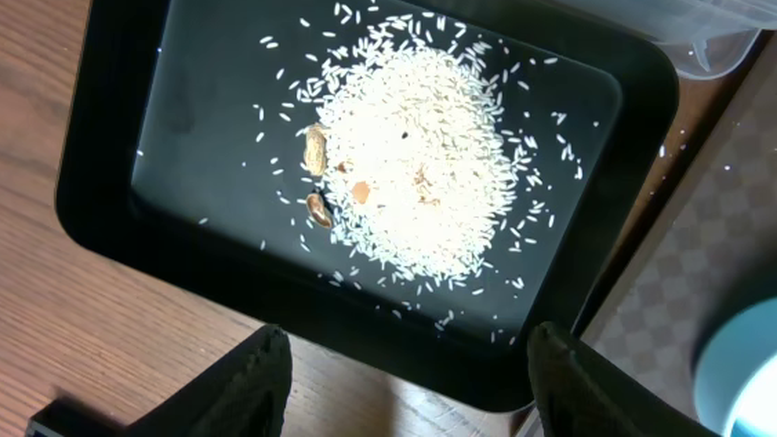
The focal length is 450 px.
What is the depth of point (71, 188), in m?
0.243
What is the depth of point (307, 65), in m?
0.244
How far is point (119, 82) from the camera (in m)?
0.243
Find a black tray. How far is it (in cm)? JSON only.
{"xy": [135, 197], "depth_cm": 27.4}
